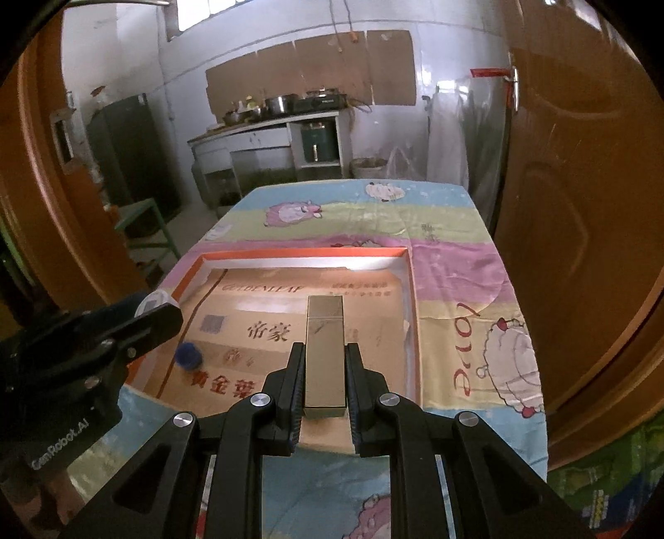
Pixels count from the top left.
[request] Which side of the frame, left or right, is free of the small blue cap @ [188, 355]? Answer in JSON.
[reply] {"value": "right"}
[request] Would the left arm have the shorter reach to the small blue cap @ [188, 355], if arms stood at the photo's left and right edges? Answer in JSON.
[reply] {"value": "yes"}
